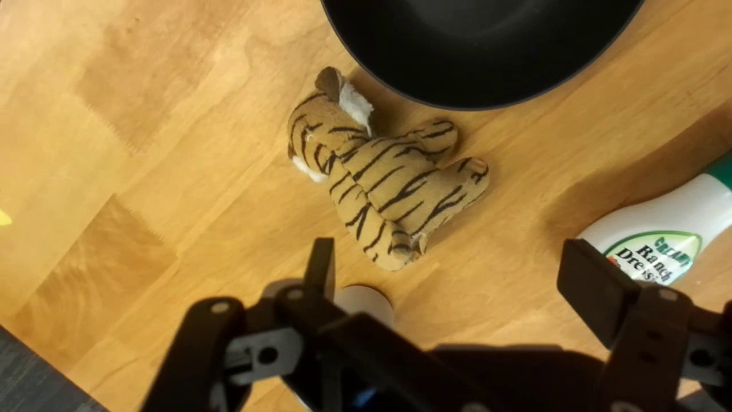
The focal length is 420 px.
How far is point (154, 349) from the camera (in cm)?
42.5
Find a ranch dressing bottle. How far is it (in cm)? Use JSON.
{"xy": [657, 240], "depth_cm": 26.8}
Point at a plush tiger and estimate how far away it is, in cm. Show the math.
Pixel: (394, 177)
Edge pixels: (314, 93), (444, 223)
Size in the image = sqrt((444 - 314)^2 + (223 - 93)^2) = 184 px
Real size: about 11.4 cm
Distance = focal length * real size / size in the image = 420 * 11.4 / 184 = 26.0 cm
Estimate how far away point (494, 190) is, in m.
0.313
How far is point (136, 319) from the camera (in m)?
0.414
